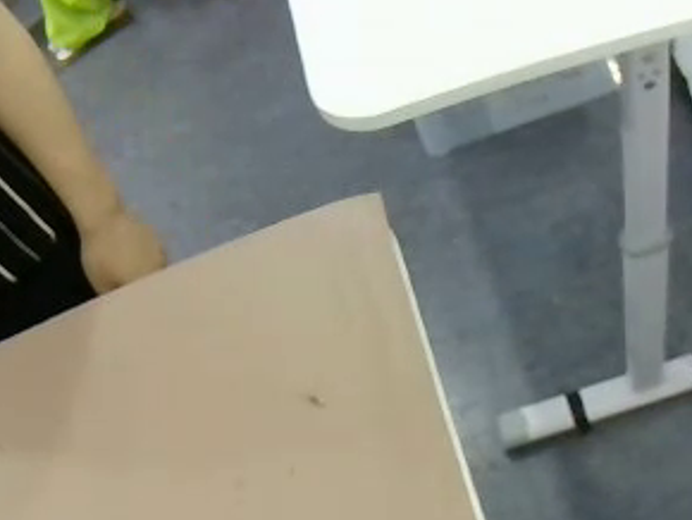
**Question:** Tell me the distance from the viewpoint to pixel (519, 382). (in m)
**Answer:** Roughly 1.514 m.

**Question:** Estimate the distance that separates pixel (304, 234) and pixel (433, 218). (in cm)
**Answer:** I'd say 120.7 cm.

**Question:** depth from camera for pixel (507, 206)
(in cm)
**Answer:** Estimated at 179.4 cm.

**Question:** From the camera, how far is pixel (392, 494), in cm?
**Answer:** About 48.7 cm.

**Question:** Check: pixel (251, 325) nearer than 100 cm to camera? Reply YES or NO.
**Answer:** YES

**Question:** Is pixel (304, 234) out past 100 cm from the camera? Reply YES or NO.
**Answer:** NO

